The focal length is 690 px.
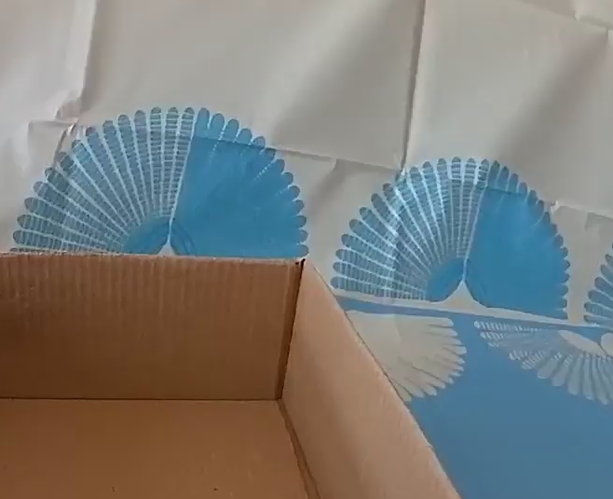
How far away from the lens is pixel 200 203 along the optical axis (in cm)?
64.4

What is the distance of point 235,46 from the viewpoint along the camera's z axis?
648 mm

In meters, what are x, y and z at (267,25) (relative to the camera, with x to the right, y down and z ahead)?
(-0.035, -0.220, 0.654)

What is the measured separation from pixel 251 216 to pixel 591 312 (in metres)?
0.40

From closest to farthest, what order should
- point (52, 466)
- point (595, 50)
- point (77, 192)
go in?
point (52, 466)
point (77, 192)
point (595, 50)

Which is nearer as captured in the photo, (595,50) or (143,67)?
(143,67)

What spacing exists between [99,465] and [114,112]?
0.36 metres

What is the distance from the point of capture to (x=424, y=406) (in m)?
0.54

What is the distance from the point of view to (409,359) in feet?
2.00

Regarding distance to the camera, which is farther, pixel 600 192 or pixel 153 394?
pixel 600 192

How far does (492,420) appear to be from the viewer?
1.761 feet

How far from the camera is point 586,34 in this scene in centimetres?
72.4

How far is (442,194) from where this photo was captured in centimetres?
70.3

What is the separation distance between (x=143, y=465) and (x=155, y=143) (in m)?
0.34

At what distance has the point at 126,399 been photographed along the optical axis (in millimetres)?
445

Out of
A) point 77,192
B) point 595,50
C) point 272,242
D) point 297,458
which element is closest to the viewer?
point 297,458

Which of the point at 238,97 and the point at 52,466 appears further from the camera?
the point at 238,97

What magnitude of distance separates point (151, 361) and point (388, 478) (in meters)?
0.21

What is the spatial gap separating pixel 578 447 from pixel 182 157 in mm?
430

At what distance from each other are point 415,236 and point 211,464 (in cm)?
37.5

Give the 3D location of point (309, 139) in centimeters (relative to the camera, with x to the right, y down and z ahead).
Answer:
(0.4, -10.7, 66.9)

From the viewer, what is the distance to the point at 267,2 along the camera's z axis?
65.3 centimetres

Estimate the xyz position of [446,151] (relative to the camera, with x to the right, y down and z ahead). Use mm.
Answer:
(142, -103, 702)
